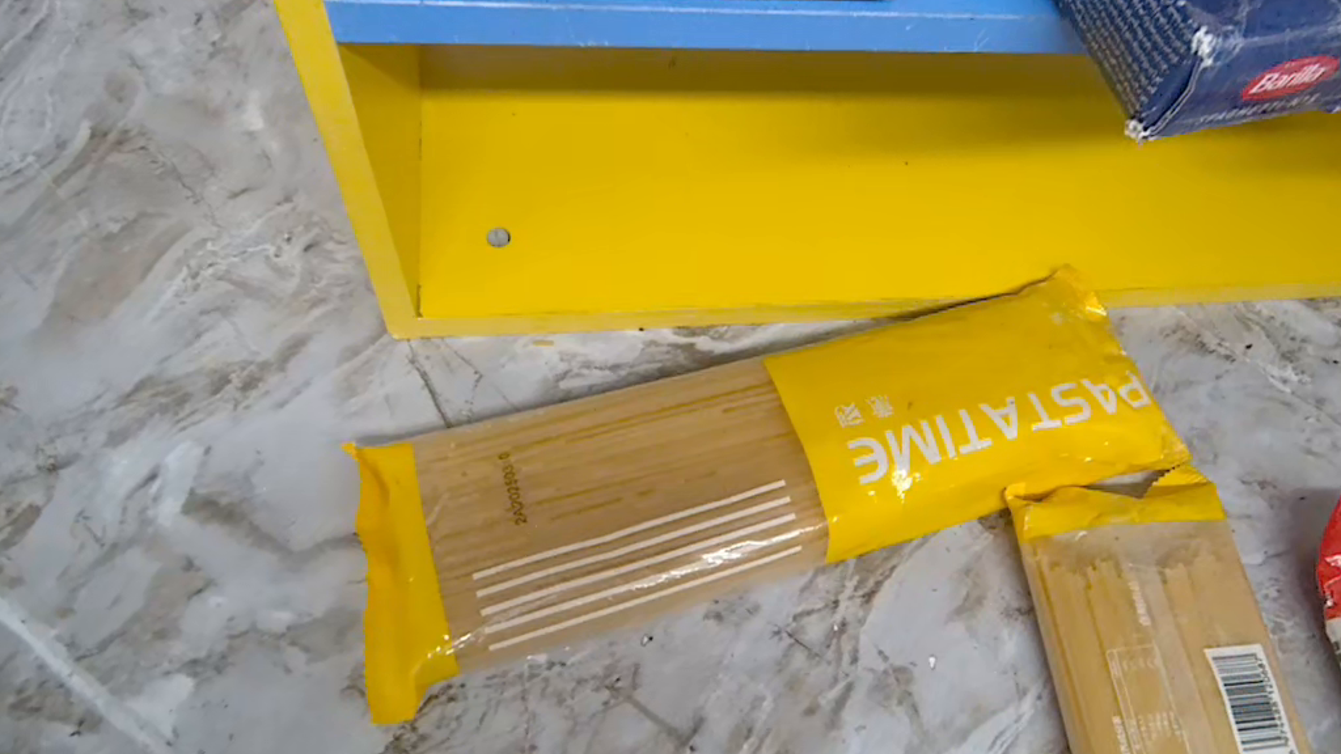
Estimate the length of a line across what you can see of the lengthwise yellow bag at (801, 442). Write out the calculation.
Physical span ≈ 29.2 cm
Endpoints: (368, 586), (1114, 339)
Span in the image = √((1114 - 368)² + (586 - 339)²) = 786 px
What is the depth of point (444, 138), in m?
0.38
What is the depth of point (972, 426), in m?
0.32
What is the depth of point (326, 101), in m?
0.25
